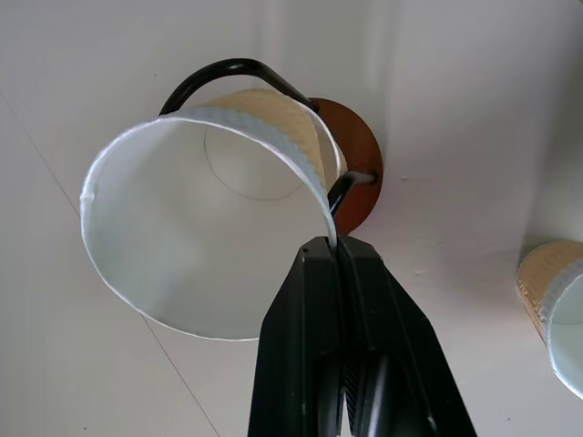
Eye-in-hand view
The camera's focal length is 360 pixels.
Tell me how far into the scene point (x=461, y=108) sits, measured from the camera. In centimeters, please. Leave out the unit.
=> 23.8
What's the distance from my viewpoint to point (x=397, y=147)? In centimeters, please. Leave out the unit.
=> 25.3
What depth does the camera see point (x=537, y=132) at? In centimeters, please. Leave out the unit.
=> 22.9
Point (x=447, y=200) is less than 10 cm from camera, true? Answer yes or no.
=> No
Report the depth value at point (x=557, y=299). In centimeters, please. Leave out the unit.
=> 18.1
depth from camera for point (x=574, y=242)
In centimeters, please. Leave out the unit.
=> 22.4
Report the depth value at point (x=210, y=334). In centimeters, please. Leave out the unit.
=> 11.5
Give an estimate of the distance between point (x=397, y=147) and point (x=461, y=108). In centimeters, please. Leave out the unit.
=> 4.8
